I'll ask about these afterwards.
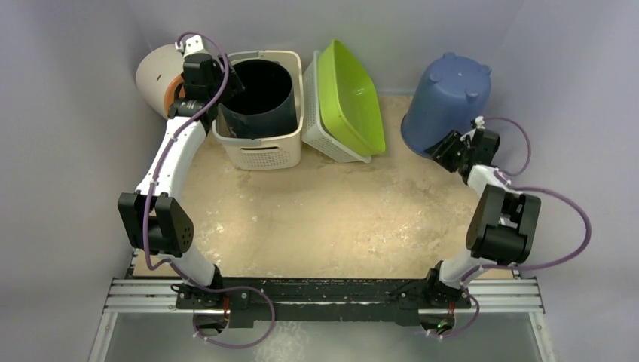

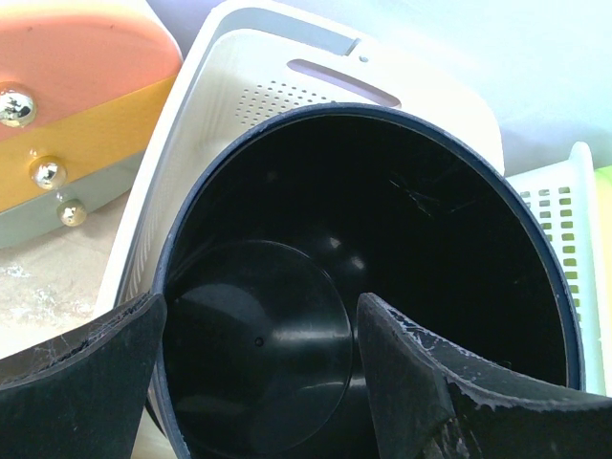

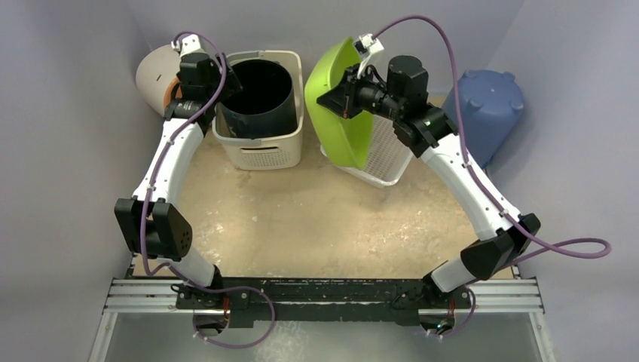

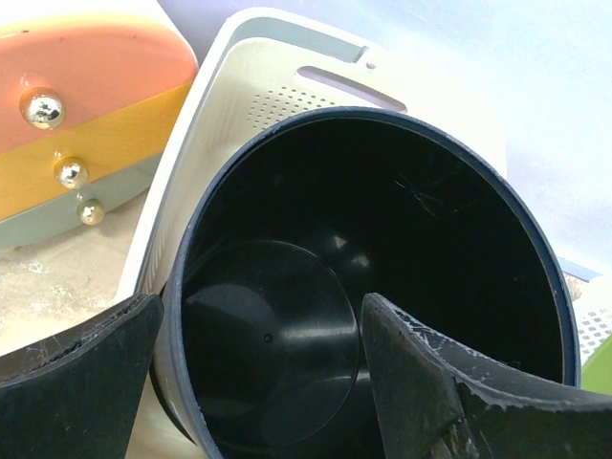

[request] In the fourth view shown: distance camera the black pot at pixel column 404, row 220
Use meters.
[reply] The black pot at pixel column 404, row 220 has a depth from the camera of 0.324 m.
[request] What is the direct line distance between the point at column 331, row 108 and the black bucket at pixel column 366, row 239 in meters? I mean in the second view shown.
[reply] The distance of the point at column 331, row 108 from the black bucket at pixel column 366, row 239 is about 0.165 m.
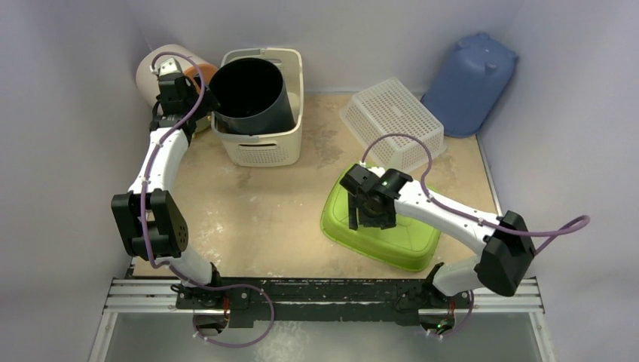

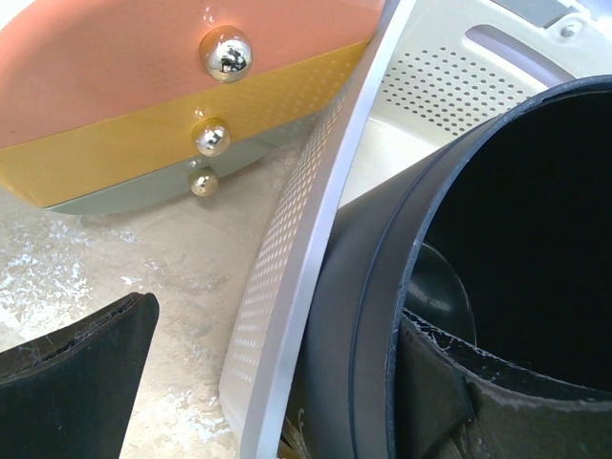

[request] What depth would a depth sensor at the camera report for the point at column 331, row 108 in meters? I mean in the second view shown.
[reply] The image puts the point at column 331, row 108 at a depth of 0.215 m.
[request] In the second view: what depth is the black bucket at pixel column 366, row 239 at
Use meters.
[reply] The black bucket at pixel column 366, row 239 is at a depth of 0.358 m.
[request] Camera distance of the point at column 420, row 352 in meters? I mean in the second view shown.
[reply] Along the camera's viewing axis, the point at column 420, row 352 is 0.091 m out.
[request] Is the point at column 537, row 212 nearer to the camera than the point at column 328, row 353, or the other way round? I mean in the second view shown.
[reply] Of the point at column 328, row 353 and the point at column 537, row 212, the lower depth value goes to the point at column 537, row 212.
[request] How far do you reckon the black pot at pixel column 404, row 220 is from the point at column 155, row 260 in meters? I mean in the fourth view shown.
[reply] Between the black pot at pixel column 404, row 220 and the point at column 155, row 260, the distance is 0.187 m.
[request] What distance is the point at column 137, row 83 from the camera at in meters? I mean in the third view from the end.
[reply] From the lens, the point at column 137, row 83 is about 0.262 m away.
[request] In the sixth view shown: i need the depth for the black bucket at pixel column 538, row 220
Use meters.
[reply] Along the camera's viewing axis, the black bucket at pixel column 538, row 220 is 0.291 m out.
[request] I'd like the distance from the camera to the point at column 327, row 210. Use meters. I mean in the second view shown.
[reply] The point at column 327, row 210 appears at a camera distance of 0.346 m.
